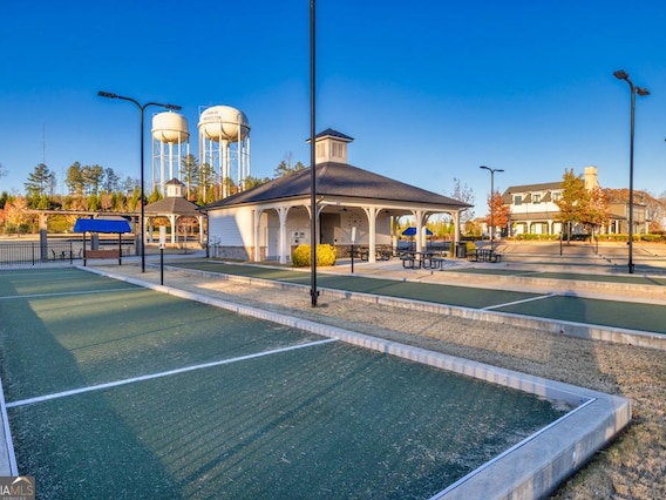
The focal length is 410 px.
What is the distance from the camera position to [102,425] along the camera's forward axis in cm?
360

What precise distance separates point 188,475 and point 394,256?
2406 centimetres

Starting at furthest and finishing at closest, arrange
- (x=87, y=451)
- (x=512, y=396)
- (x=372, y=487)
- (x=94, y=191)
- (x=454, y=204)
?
(x=94, y=191) → (x=454, y=204) → (x=512, y=396) → (x=87, y=451) → (x=372, y=487)

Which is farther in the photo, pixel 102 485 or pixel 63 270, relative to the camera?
pixel 63 270

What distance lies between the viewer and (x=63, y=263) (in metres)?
25.1

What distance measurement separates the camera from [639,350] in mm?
5910

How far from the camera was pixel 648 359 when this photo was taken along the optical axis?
17.9 feet

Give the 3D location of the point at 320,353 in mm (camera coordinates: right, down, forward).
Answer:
(-171, 1450, 5753)

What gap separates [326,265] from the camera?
66.0ft

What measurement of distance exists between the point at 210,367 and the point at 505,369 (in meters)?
3.62

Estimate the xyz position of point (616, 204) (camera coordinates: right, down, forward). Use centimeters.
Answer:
(3753, -598, 5432)

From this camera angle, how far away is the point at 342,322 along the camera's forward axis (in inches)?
301

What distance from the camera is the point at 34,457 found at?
305cm

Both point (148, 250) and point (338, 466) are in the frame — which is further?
point (148, 250)

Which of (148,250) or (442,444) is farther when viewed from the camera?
(148,250)

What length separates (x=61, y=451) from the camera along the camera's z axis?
3143 mm

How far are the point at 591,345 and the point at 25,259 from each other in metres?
31.9

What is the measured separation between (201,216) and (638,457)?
39.3 metres

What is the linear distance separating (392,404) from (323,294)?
7.55 m

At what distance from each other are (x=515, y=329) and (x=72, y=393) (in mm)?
6676

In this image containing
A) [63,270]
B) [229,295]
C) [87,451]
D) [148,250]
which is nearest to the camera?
[87,451]

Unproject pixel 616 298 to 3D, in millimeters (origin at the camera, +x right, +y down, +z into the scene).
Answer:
(6812, 1170, 9857)

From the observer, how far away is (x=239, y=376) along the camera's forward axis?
4872mm
